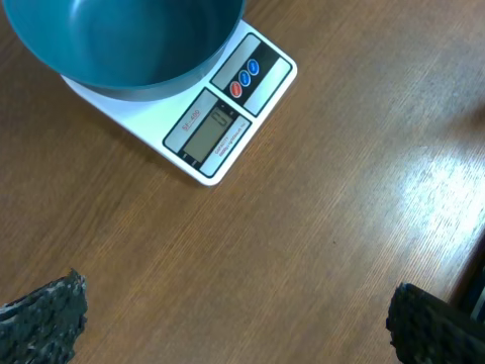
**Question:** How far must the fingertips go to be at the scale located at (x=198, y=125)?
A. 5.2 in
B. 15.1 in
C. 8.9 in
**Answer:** C. 8.9 in

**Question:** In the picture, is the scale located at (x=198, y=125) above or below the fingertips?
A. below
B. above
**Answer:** B. above

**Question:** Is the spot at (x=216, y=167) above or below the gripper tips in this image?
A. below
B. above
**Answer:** B. above

